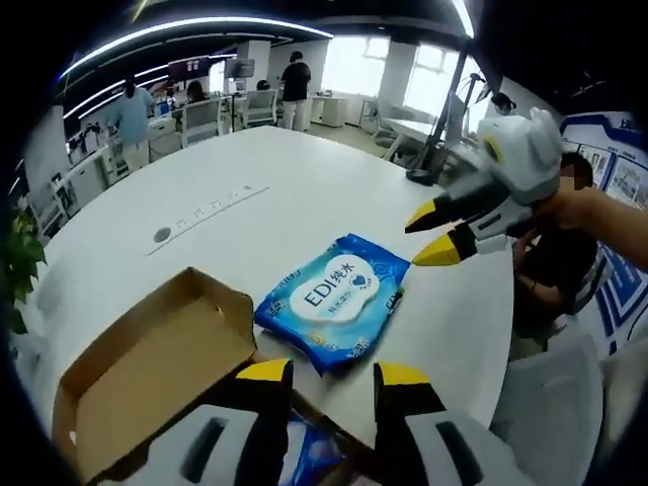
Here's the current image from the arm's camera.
depth check: the white round table at (304, 181) vs the blue wipes pack at (334, 298), which is farther Answer: The white round table
What's the minimum gripper opening that fits around the blue wipes pack at (334, 298)? Answer: 116 mm
Tell me the distance between the camera and the flush socket strip at (218, 209). Answer: 371 mm
